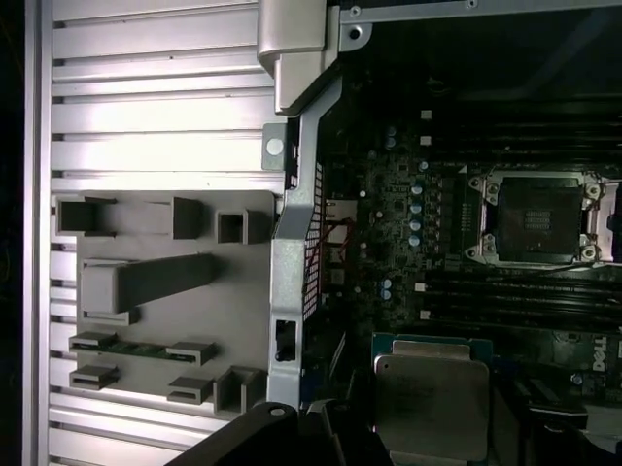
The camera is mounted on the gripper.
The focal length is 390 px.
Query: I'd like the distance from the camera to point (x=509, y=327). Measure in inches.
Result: 11.5 in
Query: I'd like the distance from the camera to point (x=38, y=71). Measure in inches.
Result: 16.3 in
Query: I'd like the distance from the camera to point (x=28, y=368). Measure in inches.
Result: 16.7 in
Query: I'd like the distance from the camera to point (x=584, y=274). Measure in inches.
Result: 11.3 in
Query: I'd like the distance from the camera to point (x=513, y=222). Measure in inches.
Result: 11.7 in
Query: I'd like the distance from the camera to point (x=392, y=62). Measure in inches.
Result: 9.1 in
